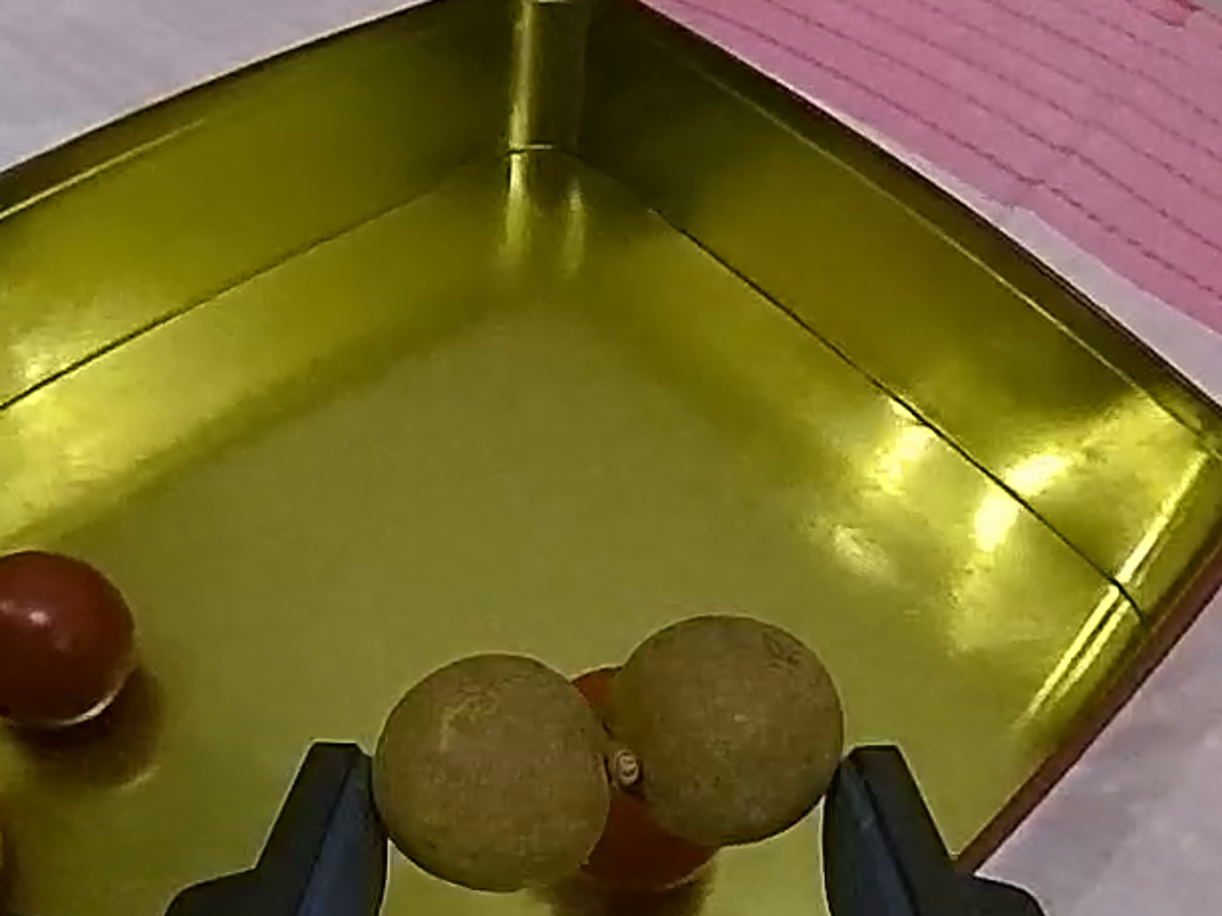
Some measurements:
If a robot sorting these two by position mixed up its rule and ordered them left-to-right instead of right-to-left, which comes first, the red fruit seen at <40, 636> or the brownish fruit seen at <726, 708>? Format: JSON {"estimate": "the red fruit"}
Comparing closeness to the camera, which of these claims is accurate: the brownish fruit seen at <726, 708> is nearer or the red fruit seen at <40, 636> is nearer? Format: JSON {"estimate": "the brownish fruit is nearer"}
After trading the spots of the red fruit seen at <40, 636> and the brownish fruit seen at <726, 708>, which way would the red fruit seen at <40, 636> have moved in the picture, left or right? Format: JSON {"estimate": "right"}
